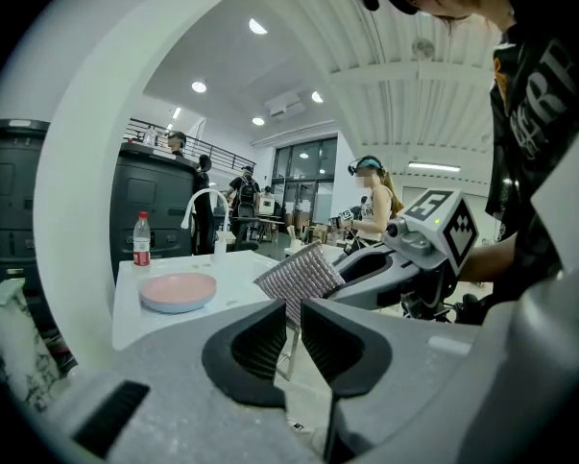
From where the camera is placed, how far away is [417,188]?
362.3cm

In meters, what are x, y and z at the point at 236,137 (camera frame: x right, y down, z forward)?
(-2.522, -4.430, 5.903)

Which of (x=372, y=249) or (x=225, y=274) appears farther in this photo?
(x=225, y=274)

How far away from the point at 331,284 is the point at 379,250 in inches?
3.35

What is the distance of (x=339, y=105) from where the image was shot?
154.0 centimetres

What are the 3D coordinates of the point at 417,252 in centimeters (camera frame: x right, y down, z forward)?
(13.1, 2.2, 11.8)

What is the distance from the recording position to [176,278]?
0.469 m

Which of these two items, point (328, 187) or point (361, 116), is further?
point (328, 187)

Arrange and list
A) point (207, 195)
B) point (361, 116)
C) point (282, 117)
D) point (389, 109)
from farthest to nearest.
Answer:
point (282, 117)
point (361, 116)
point (389, 109)
point (207, 195)

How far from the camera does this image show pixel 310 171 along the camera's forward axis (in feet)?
18.933

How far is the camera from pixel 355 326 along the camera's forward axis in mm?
58

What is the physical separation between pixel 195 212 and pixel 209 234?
0.915ft

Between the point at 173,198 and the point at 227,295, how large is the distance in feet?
2.191

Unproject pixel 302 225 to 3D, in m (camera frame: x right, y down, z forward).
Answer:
(0.543, -0.274, 5.812)

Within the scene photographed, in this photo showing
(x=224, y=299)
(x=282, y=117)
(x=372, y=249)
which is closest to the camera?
(x=372, y=249)

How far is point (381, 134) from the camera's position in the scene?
7.126 ft

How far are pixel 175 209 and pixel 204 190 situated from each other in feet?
1.244

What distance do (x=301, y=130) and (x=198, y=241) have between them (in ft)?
19.663

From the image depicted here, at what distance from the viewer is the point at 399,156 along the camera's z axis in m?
2.617

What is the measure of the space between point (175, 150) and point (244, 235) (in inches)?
54.26

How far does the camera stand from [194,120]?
4.308 metres

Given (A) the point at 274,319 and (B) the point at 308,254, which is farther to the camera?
(B) the point at 308,254

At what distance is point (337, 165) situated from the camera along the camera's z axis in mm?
4757
